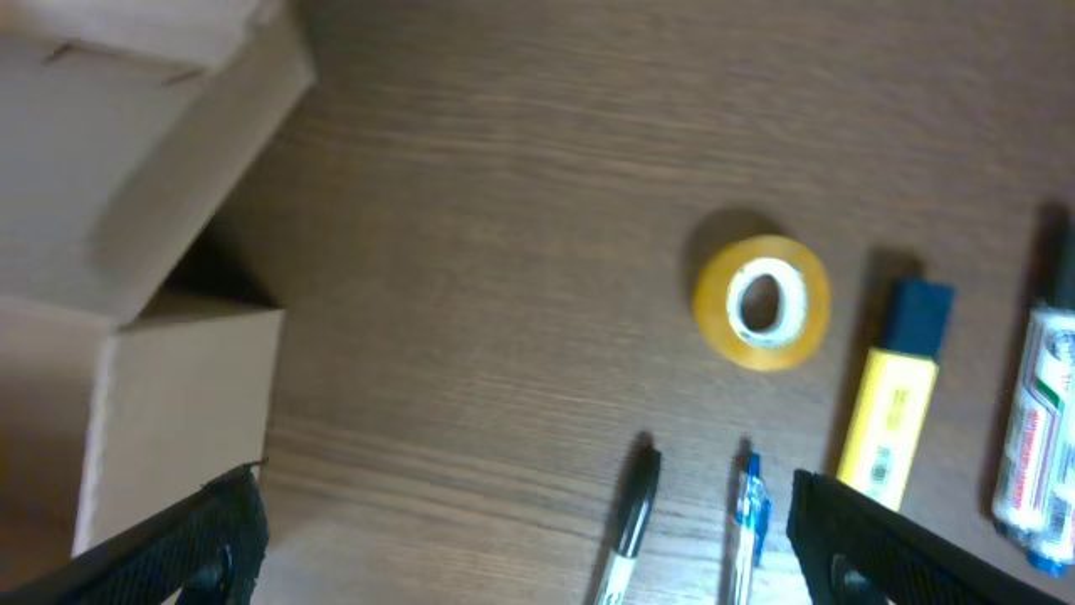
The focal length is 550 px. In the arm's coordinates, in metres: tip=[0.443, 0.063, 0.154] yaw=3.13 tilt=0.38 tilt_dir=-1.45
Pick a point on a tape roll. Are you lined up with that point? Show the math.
Tape roll: pixel (766, 350)
Going straight down, the gripper lands at: (552, 355)
Offset right in the image ≈ 0.093 m
Offset up in the image ≈ 0.006 m
Image right, in the arm's axes = (cos(yaw), sin(yaw)) = (cos(3.13), sin(3.13)) = (-1.000, 0.012)
Image up, in the arm's axes = (-sin(yaw), cos(yaw)) = (-0.012, -1.000)
Move = offset right × image right + offset up × image up = 0.093 × (-1.000, 0.012) + 0.006 × (-0.012, -1.000) = (-0.093, -0.005) m
New position = tip + move = (0.443, 0.063) + (-0.093, -0.005) = (0.350, 0.058) m
Length of the move = √((-0.093)² + (-0.005)²) = 0.093 m
Lined up (within 0.02 m)? 0.093 ≥ 0.02, so no
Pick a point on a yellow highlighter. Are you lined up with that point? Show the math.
Yellow highlighter: pixel (901, 360)
Going straight down, the gripper lands at: (552, 355)
Offset right in the image ≈ 0.150 m
Offset up in the image ≈ 0.002 m
Image right, in the arm's axes = (cos(yaw), sin(yaw)) = (cos(3.13), sin(3.13)) = (-1.000, 0.012)
Image up, in the arm's axes = (-sin(yaw), cos(yaw)) = (-0.012, -1.000)
Move = offset right × image right + offset up × image up = 0.150 × (-1.000, 0.012) + 0.002 × (-0.012, -1.000) = (-0.150, 0.000) m
New position = tip + move = (0.443, 0.063) + (-0.150, 0.000) = (0.293, 0.063) m
Length of the move = √((-0.150)² + 0.000²) = 0.150 m
Lined up (within 0.02 m)? 0.150 ≥ 0.02, so no
